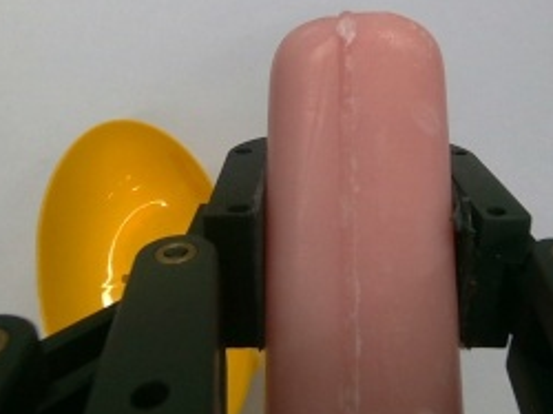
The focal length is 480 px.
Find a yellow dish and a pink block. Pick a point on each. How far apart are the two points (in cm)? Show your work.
Yellow dish: pixel (129, 189), depth ~ 20.2 cm
Pink block: pixel (363, 335), depth ~ 7.5 cm
Gap in the image plane ~ 8.9 cm
Depth gap = 20.2 - 7.5 = 12.7 cm
Distance = sqrt(gap in the image plane**2 + depth gap**2) = sqrt(8.9**2 + 12.7**2) = 15.5 cm
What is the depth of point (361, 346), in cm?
7.5
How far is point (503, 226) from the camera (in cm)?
7.8
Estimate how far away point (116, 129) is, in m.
0.194
